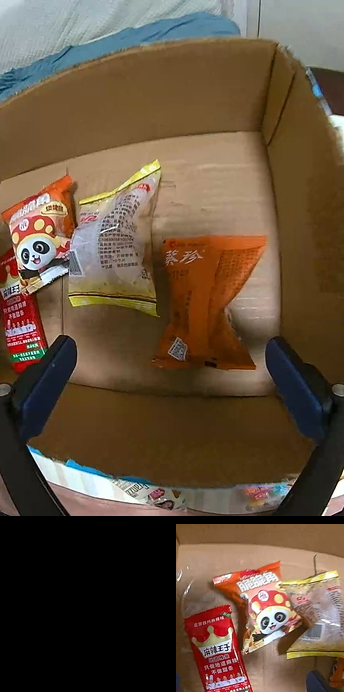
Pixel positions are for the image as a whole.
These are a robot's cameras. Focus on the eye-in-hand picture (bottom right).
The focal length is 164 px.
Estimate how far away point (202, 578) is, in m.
0.202
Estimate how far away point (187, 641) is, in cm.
20.0
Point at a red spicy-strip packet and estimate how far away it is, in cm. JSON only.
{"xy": [221, 659], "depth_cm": 18.8}
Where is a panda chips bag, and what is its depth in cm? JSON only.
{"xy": [262, 608], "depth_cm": 17.3}
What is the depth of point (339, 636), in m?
0.174
